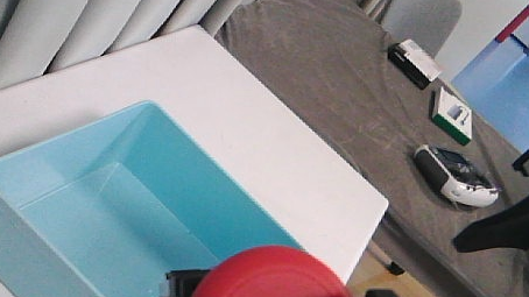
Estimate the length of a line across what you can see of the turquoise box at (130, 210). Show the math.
Actual size ≈ 24.9 cm
Edge pixels: (6, 285), (213, 162)
Size in pixels = sqrt((213 - 6)^2 + (285 - 162)^2) = 241 px
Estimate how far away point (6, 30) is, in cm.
61.7
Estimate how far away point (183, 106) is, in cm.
87.2
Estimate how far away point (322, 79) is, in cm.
123.6
